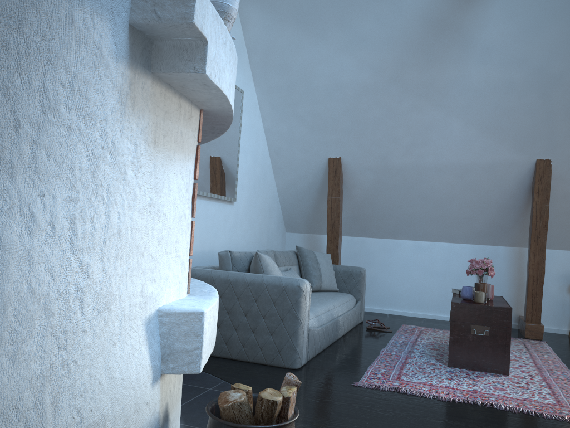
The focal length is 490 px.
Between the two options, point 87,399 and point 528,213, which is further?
point 528,213

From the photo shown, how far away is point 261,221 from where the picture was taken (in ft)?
19.6

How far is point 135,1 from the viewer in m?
1.36

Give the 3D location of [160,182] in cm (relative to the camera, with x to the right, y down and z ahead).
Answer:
(-40, -10, 157)

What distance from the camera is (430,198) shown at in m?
5.79

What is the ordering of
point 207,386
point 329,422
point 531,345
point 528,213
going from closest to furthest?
point 329,422
point 207,386
point 531,345
point 528,213

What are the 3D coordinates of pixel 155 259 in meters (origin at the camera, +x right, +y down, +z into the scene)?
(-0.41, 0.14, 1.56)

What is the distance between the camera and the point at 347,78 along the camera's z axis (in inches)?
205

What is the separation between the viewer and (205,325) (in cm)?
159

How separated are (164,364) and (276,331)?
1.89m

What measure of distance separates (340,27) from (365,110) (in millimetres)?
918

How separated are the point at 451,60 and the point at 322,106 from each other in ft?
4.67

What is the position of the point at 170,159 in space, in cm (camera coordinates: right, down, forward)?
(-38, -18, 163)

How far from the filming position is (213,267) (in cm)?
405

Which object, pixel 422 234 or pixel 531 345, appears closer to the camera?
pixel 531 345

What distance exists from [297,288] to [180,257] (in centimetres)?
173

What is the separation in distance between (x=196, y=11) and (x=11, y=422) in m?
1.07

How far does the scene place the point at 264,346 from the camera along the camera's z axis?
135 inches

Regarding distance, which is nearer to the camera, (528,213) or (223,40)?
(223,40)

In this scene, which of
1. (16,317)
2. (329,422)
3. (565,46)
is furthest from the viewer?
(565,46)

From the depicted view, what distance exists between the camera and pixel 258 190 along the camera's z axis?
583 centimetres

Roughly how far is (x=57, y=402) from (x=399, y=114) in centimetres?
477

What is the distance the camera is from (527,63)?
4.58m
